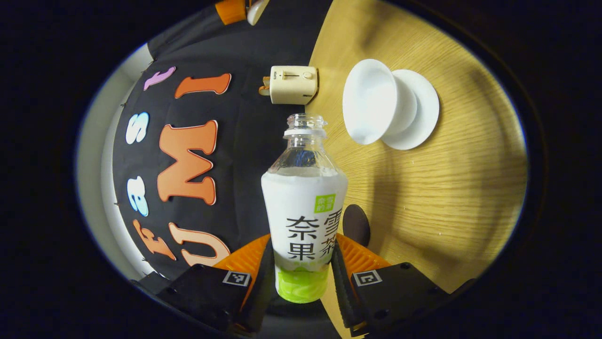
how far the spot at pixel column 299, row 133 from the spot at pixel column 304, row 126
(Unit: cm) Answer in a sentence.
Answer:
A straight line from the spot at pixel column 299, row 133 to the spot at pixel column 304, row 126 would be 0.6 cm long.
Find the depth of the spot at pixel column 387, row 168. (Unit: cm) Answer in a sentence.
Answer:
The spot at pixel column 387, row 168 appears at a camera distance of 15.1 cm.
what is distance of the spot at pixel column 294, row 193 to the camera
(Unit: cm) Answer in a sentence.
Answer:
The camera is separated from the spot at pixel column 294, row 193 by 7.9 cm.
